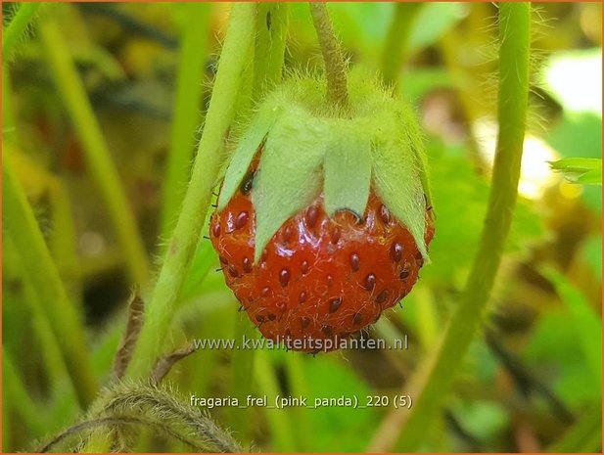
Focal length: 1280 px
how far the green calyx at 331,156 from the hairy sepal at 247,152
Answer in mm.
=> Around 6 mm.
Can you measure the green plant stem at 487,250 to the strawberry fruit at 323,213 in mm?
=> Around 24 mm.
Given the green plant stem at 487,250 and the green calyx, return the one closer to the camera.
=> The green calyx.
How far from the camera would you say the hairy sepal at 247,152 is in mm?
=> Around 85 mm.
